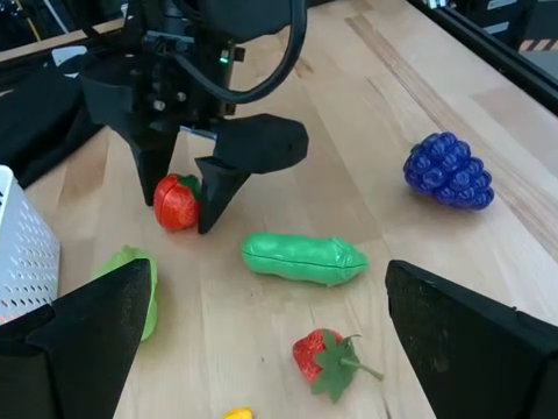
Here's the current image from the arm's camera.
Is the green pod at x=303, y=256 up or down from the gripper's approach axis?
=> down
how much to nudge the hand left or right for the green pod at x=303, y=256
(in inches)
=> right by 1.4
